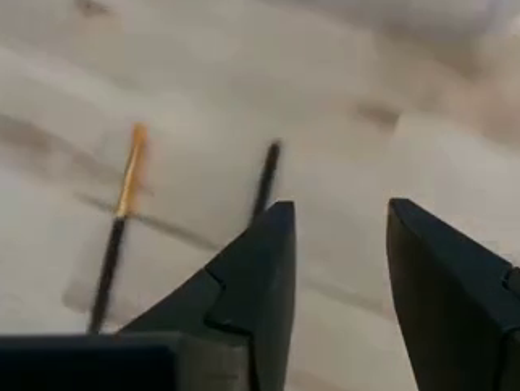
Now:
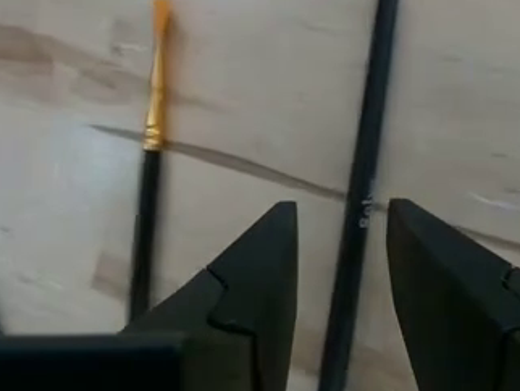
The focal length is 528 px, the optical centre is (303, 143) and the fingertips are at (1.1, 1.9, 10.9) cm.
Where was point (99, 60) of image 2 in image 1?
[88, 156]
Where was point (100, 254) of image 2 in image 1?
[73, 281]
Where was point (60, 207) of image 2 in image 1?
[43, 248]
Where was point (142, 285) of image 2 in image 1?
[102, 305]
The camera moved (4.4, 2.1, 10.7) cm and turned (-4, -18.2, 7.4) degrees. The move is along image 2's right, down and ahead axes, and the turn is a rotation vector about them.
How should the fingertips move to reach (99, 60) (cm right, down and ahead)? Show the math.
Same point in image 1: (88, 156)
Lens distortion: small
With the camera's turn undone = (88, 156) rotated by (4, 18.2, -7.4) degrees = (267, 135)
Disparity in x = 267 - 99 = 168 px
Pixels from centre = 267 - 303 = -36 px
Depth = (focal length * move right - pixels from centre * move ahead) / disparity = (528 * 4.4 - (-36) * 10.7) / 168 = (2323.2 - (-385.2)) / 168 = 2708.4 / 168 = 16.1 cm
Right of the camera = (x - centre x) * depth / focal length = (99 - 303) * 16.1 / 528 = -6.2 cm
Down from the camera = (y - centre y) * depth / focal length = (60 - 143) * 16.1 / 528 = -2.5 cm
Offset = (right, down, depth) - fingertips = (-6.2, -2.5, 16.1) - (1.1, 1.9, 10.9) = (-7.3, -4.4, 5.2) cm
Is that point where the fingertips would close? no
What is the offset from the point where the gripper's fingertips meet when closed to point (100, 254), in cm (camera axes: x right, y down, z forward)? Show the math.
Same point in image 1: (73, 281)
Lens distortion: small
With the camera's turn undone = (73, 281) rotated by (4, 18.2, -7.4) degrees = (270, 249)
Disparity in x = 270 - 100 = 170 px
Pixels from centre = 270 - 303 = -33 px
Depth = (focal length * move right - pixels from centre * move ahead) / disparity = (528 * 4.4 - (-33) * 10.7) / 170 = (2323.2 - (-353.1)) / 170 = 2676.3 / 170 = 15.7 cm
Right of the camera = (x - centre x) * depth / focal length = (100 - 303) * 15.7 / 528 = -6.0 cm
Down from the camera = (y - centre y) * depth / focal length = (254 - 143) * 15.7 / 528 = 3.3 cm
Offset = (right, down, depth) - fingertips = (-6.0, 3.3, 15.7) - (1.1, 1.9, 10.9) = (-7.1, 1.4, 4.8) cm
Is that point where the fingertips would close? no
